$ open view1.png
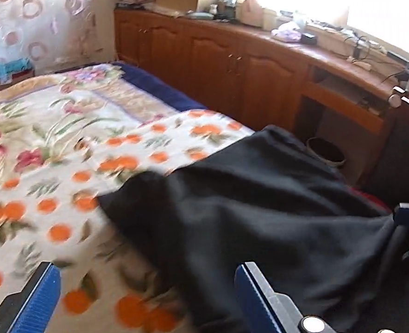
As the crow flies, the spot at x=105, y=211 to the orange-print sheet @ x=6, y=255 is 9.5 cm.
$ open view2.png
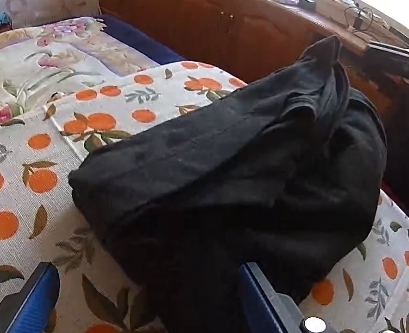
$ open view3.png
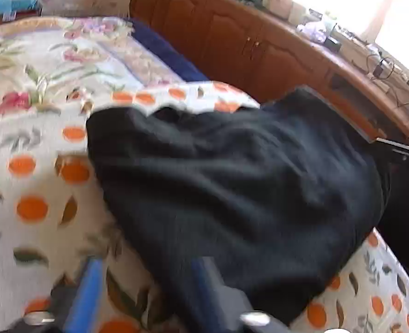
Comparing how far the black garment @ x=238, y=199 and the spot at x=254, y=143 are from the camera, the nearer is the black garment @ x=238, y=199.
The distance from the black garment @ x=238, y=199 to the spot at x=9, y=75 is 76.1 cm.
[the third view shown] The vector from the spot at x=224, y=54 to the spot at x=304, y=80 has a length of 45.9 cm.
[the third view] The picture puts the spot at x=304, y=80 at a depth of 117.0 cm.
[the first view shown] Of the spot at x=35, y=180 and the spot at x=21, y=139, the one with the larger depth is the spot at x=21, y=139.
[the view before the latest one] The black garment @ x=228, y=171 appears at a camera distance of 15.8 cm.
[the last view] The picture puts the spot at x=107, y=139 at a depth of 17.9 cm.
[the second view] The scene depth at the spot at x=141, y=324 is 12.2 cm.
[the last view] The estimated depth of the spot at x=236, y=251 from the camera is 15.7 cm.
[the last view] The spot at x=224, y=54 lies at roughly 141.5 cm from the camera.
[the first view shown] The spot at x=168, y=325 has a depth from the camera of 17.0 cm.
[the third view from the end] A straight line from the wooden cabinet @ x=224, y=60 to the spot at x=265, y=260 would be 137.3 cm long.
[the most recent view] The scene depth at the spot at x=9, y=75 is 62.7 cm.
